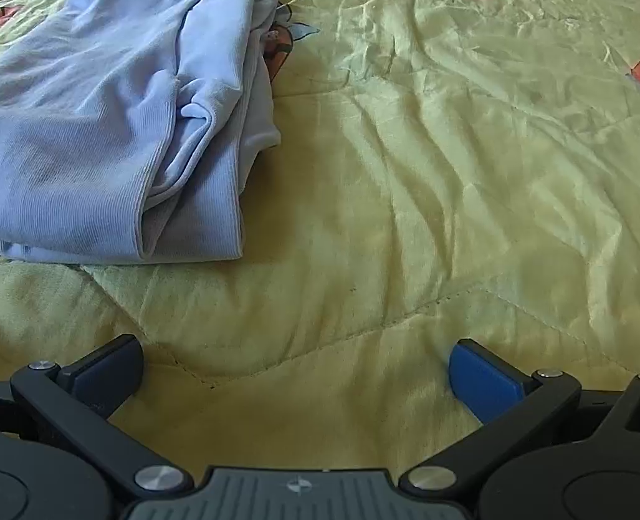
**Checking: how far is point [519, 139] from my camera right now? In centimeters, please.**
About 21.0 centimeters from the camera.

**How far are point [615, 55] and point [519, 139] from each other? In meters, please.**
0.192 meters or so.

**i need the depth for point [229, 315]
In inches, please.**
6.0 inches.

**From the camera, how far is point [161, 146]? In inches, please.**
That's 6.2 inches.

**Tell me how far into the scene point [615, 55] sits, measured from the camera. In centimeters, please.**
Point [615, 55] sits about 29.1 centimeters away.

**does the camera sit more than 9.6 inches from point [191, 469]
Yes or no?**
No.

